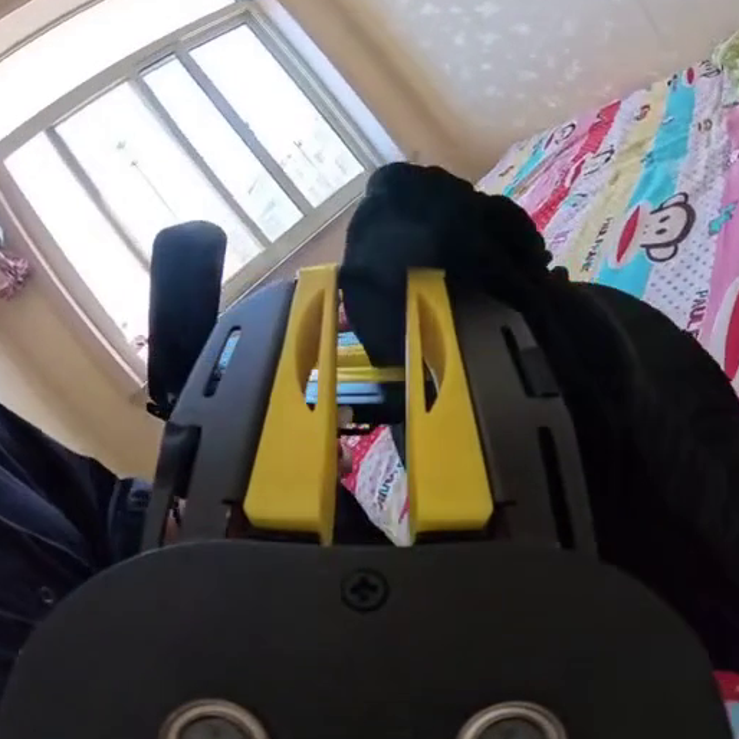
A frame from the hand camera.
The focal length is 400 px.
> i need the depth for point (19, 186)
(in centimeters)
143.5 cm.
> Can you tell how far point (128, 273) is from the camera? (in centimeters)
174.4 cm.
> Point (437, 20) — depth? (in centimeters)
147.6 cm.
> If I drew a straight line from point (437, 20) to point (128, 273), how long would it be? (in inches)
79.9 in.
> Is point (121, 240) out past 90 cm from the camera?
Yes.
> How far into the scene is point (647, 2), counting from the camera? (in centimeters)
83.5 cm.
